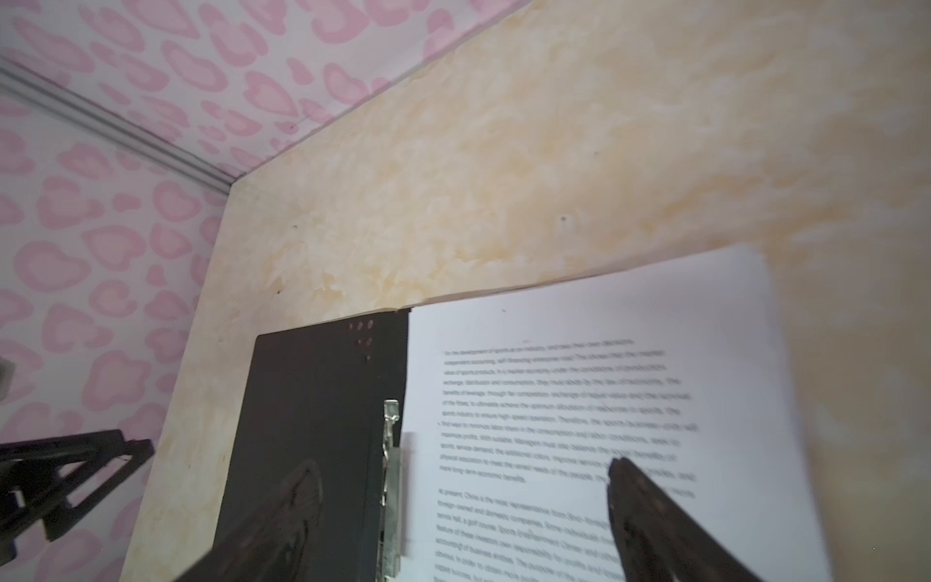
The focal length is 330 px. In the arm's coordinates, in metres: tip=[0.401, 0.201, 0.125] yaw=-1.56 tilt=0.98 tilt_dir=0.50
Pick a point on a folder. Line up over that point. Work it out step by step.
Folder: pixel (312, 403)
Where the gripper would land: (573, 449)
Gap right in the image ≈ -0.250 m
Gap up in the image ≈ 0.030 m
Image right, in the arm's axes = (cos(yaw), sin(yaw)) = (cos(-1.56), sin(-1.56)) = (0.011, -1.000)
Image up, in the arm's axes = (-sin(yaw), cos(yaw)) = (1.000, 0.011)
Move = gap right × image right + gap up × image up = -0.250 × (0.011, -1.000) + 0.030 × (1.000, 0.011) = (0.027, 0.250) m
Goal = tip + move = (0.401, 0.201) + (0.027, 0.250) = (0.428, 0.451) m
Length of the move = √(0.027² + 0.250²) = 0.251 m
Lined up already (within 0.02 m)? 0.251 ≥ 0.02, so no
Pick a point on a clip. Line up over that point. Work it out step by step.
Clip: pixel (391, 454)
Where the gripper would land: (573, 449)
Gap right in the image ≈ -0.137 m
Gap up in the image ≈ -0.008 m
Image right, in the arm's axes = (cos(yaw), sin(yaw)) = (cos(-1.56), sin(-1.56)) = (0.011, -1.000)
Image up, in the arm's axes = (-sin(yaw), cos(yaw)) = (1.000, 0.011)
Move = gap right × image right + gap up × image up = -0.137 × (0.011, -1.000) + (-0.008) × (1.000, 0.011) = (-0.010, 0.137) m
Goal = tip + move = (0.401, 0.201) + (-0.010, 0.137) = (0.391, 0.338) m
Length of the move = √((-0.010)² + 0.137²) = 0.137 m
Lined up already (within 0.02 m)? 0.137 ≥ 0.02, so no
